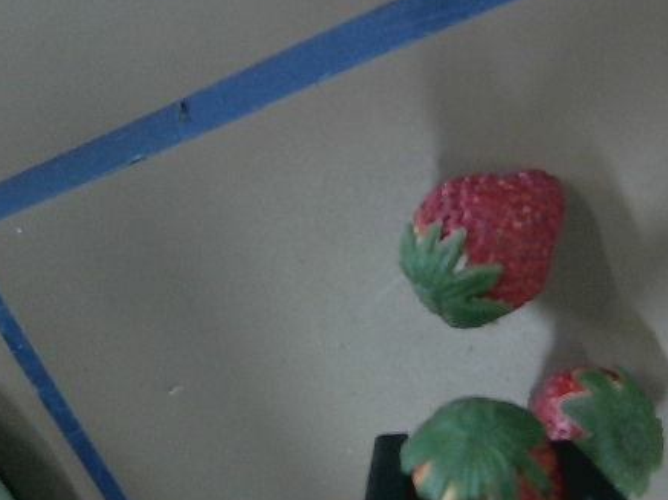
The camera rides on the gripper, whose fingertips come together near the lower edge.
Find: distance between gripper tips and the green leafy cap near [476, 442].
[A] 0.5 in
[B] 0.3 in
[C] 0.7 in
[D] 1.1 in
[D]
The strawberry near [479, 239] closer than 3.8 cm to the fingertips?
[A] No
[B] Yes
[A]
